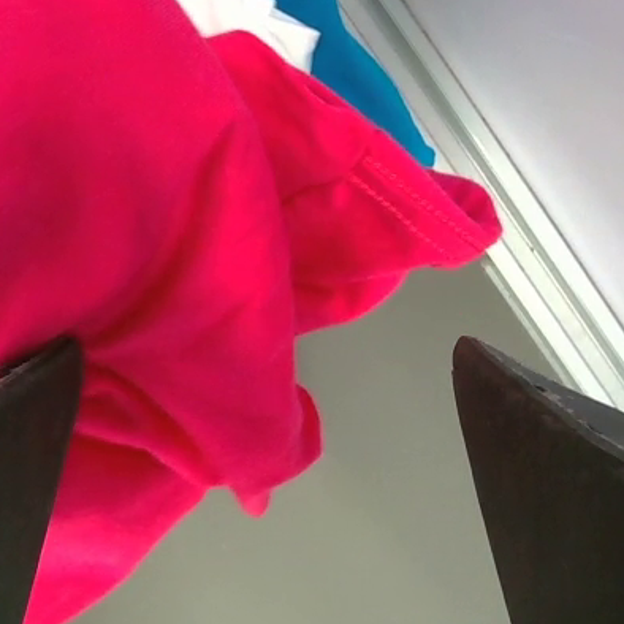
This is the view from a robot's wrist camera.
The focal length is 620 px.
Q: How far must you still advance to be level with the cloth at (22, 162)?
a) 3.1 cm
b) 5.8 cm
c) 10.8 cm
d) 1.7 cm
A: d) 1.7 cm
Q: Where does the cloth at (22, 162) sit, left or right, with respect to the gripper?
a) left
b) right
A: a) left
